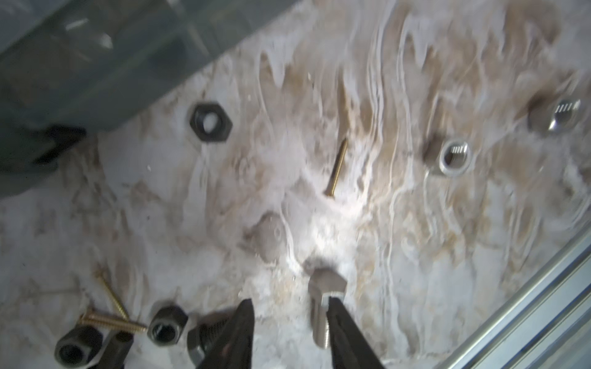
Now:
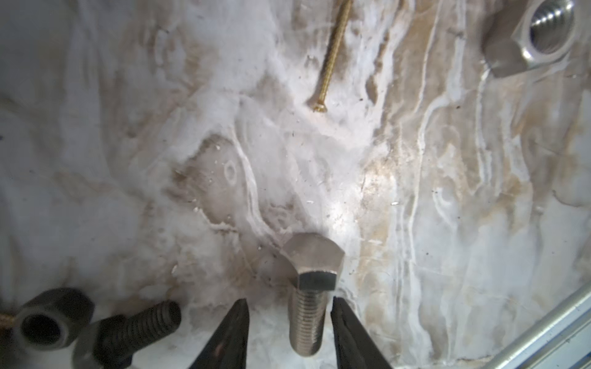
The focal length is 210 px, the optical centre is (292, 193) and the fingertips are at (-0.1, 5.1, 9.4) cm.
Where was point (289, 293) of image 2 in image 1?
[312, 307]
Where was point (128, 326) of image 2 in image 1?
[215, 330]
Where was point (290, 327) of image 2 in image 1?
[313, 330]
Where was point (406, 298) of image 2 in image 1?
[388, 310]
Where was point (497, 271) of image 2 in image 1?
[448, 291]
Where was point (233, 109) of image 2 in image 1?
[280, 197]
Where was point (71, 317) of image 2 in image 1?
[180, 325]
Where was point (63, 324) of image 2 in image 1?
[177, 329]
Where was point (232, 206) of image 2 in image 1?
[278, 252]
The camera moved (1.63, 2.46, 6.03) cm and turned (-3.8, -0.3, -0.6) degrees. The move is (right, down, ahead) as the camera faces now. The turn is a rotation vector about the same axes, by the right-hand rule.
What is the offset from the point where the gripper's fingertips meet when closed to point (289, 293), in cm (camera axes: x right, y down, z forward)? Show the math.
In image 1: (312, 307)
Lens distortion: small
With the camera's turn undone = (312, 307) rotated by (3.8, 0.3, 0.6) degrees = (311, 290)
Disparity in x = 311 - 289 = 22 px
Pixels from centre = 311 - 292 = 19 px
Depth = (focal length · move right - pixels from centre · move ahead) / disparity = (210 · 1.63 - 19 · 6.03) / 22 = (342.3 - 114.57) / 22 = 227.73 / 22 = 10.4 cm
Right of the camera ≈ -0.1 cm
Down from the camera ≈ 4.6 cm
Offset = (right, down, depth) - fingertips = (-0.1, 4.6, 10.4) - (-0.1, 5.1, 9.4) = (0.0, -0.5, 1.0) cm
Between the fingers? maybe
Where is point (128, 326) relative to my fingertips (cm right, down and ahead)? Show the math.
In image 1: (215, 330)
Lens distortion: small
With the camera's turn undone = (215, 330) rotated by (3.8, 0.3, 0.6) degrees = (218, 310)
Disparity in x = 218 - 128 = 90 px
Pixels from centre = 218 - 292 = -74 px
Depth = (focal length · move right - pixels from centre · move ahead) / disparity = (210 · 1.63 - (-74) · 6.03) / 90 = (342.3 - (-446.22)) / 90 = 788.52 / 90 = 8.8 cm
Right of the camera ≈ -6.9 cm
Down from the camera ≈ 5.2 cm
Offset = (right, down, depth) - fingertips = (-6.9, 5.2, 8.8) - (-0.1, 5.1, 9.4) = (-6.8, 0.1, -0.6) cm
Between the fingers? no
